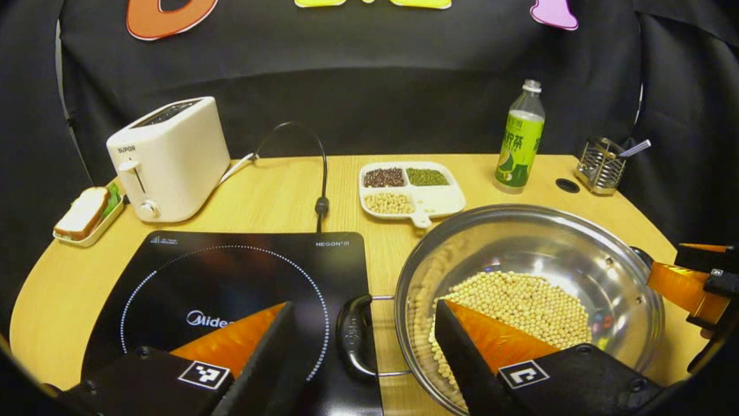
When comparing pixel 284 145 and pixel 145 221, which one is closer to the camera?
pixel 145 221

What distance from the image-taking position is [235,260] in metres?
0.254

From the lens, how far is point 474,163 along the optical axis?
0.516m

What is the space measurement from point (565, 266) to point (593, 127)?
22.69 inches

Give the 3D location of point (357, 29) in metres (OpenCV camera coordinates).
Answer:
(-0.028, -0.425, 0.481)

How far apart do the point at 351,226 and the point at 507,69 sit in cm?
54.0

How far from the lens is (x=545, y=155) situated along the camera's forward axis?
555 millimetres

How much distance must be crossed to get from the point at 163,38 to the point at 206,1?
0.474ft

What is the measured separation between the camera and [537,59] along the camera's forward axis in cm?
49.8

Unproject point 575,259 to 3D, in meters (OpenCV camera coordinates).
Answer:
(0.230, 0.070, 0.250)

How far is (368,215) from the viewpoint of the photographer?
377 mm

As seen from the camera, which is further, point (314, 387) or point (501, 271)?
point (501, 271)

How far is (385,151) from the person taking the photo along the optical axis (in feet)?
2.133

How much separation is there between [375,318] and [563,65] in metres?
0.761

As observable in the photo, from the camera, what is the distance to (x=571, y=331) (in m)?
0.192

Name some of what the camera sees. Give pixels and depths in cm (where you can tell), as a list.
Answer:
- green bottle (520, 149): 37.3 cm
- wire holder (600, 164)
- black induction cooktop (225, 280): 23.0 cm
- steel pot (541, 241): 27.2 cm
- cable (320, 201)
- white toaster (168, 157): 30.1 cm

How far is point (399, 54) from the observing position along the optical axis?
20.10 inches

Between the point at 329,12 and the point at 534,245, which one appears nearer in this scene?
the point at 534,245
